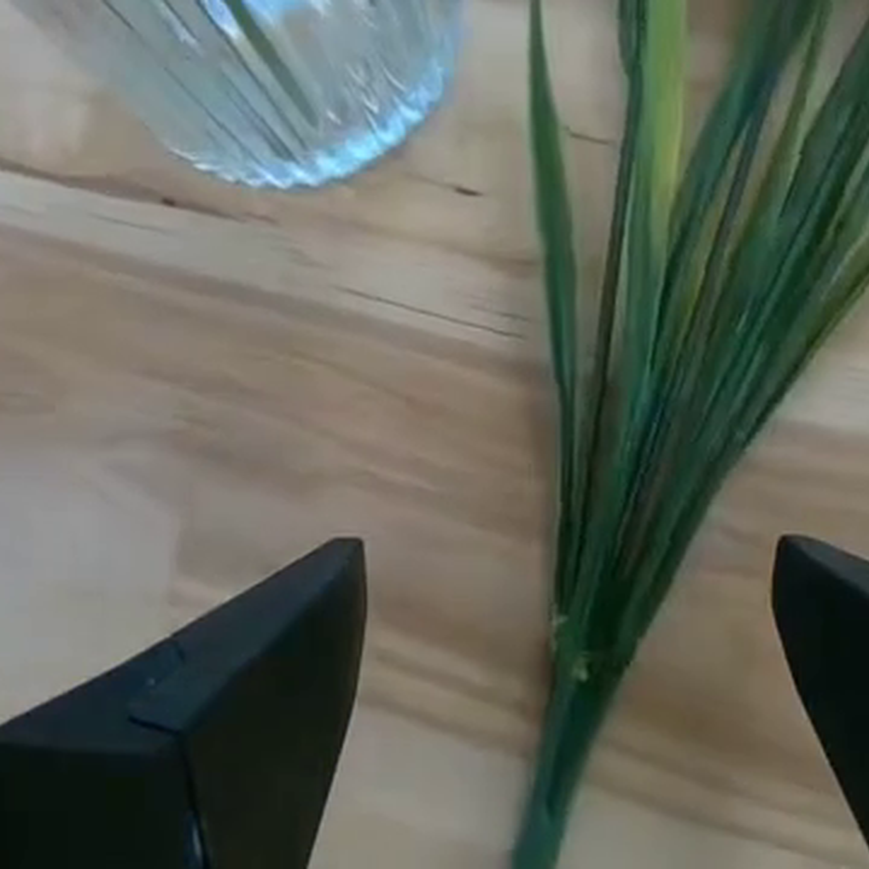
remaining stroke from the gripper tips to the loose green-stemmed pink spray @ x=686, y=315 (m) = 0.025
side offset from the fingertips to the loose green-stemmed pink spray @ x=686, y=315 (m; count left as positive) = -0.017
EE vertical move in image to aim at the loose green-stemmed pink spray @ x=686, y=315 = up
